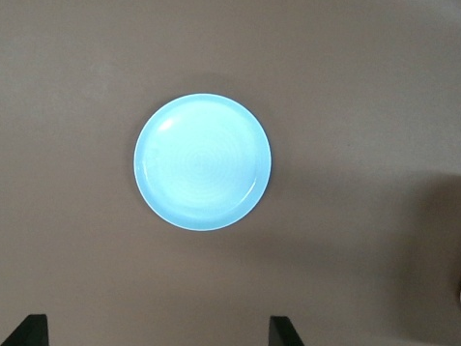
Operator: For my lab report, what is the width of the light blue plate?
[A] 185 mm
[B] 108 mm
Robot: A
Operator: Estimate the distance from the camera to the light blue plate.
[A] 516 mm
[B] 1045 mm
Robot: A
